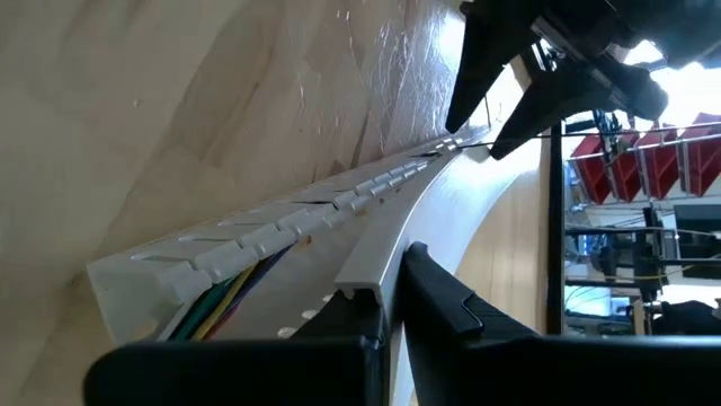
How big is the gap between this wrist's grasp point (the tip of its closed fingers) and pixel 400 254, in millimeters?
15

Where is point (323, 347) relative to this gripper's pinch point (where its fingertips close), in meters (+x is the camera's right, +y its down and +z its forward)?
(-0.014, -0.005, -0.075)

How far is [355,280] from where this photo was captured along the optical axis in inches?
2.98

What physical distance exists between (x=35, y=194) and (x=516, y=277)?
1.428ft

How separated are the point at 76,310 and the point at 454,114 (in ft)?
0.74

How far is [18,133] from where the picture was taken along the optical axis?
0.371 ft

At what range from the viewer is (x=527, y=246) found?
1.532 ft

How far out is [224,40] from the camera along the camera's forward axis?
0.557ft

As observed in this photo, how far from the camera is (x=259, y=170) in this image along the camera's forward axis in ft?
0.58

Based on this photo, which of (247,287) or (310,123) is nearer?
(247,287)

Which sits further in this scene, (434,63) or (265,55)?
(434,63)

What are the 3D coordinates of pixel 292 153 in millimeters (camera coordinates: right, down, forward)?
(-36, -27, 194)

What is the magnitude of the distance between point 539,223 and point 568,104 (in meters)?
0.31

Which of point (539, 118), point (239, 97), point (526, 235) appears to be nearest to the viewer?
point (239, 97)

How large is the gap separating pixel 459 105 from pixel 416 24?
10.2 cm

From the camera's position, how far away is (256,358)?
3.4 cm

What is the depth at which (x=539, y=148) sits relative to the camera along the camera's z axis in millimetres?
535

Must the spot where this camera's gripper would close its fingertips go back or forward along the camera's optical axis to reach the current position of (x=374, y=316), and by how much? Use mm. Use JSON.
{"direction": "back", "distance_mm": 44}

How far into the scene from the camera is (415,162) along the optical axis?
245mm

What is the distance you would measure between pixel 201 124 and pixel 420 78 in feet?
0.65

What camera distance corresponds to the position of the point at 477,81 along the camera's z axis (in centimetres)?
23.5

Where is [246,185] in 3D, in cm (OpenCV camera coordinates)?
(-5.4, -0.9, 17.2)

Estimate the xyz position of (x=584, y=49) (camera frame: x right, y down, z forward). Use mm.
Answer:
(133, -92, 216)

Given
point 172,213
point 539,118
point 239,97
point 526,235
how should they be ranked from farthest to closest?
point 526,235 → point 539,118 → point 239,97 → point 172,213

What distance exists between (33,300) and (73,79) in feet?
0.24

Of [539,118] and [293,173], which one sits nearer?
[293,173]

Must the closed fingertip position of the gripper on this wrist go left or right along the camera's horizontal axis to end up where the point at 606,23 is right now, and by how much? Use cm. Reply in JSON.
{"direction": "right", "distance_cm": 12.9}
